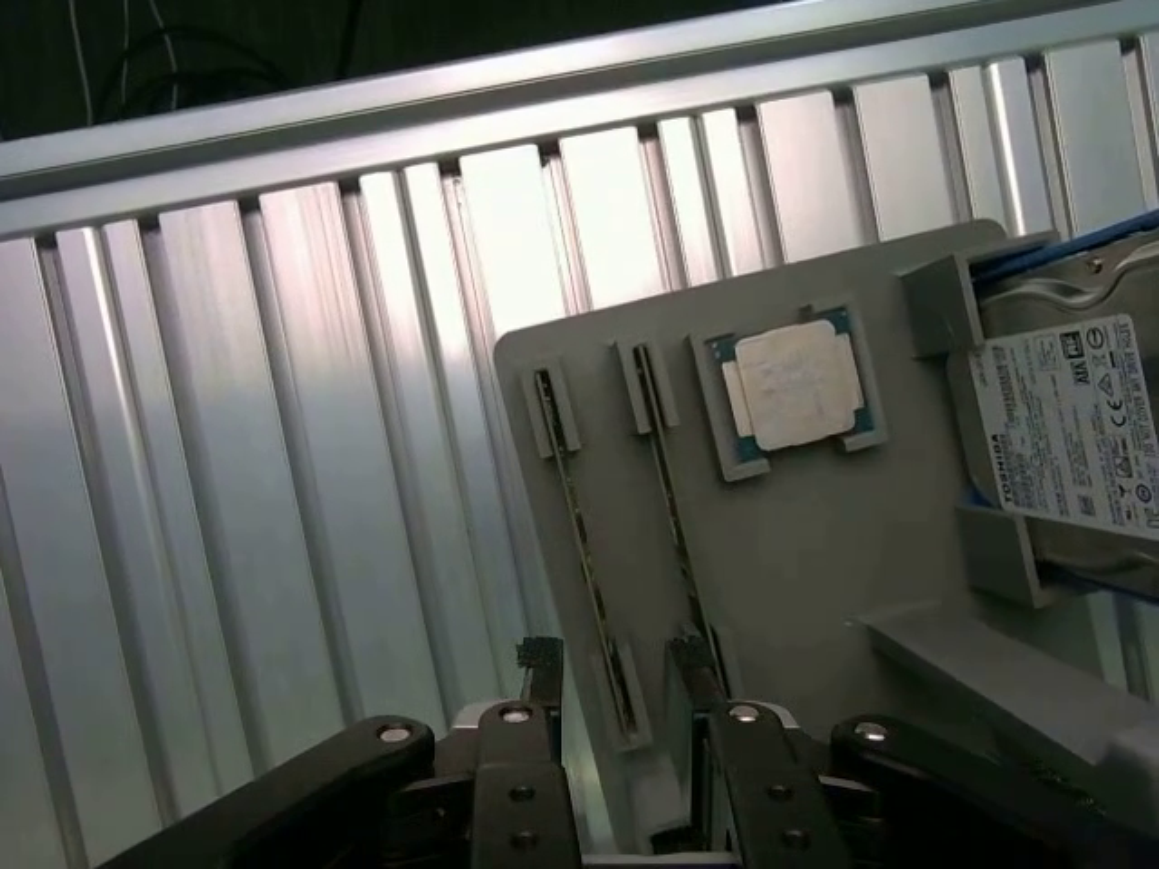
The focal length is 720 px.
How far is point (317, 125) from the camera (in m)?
0.278
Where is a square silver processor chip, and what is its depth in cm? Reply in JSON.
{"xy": [797, 386], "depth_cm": 26.3}
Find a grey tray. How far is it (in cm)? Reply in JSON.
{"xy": [815, 580], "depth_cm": 27.7}
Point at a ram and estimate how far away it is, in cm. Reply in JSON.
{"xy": [582, 544], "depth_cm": 27.1}
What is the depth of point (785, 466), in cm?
27.5
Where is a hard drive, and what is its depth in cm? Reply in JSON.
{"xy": [1071, 444], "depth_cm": 21.3}
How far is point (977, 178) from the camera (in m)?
0.285
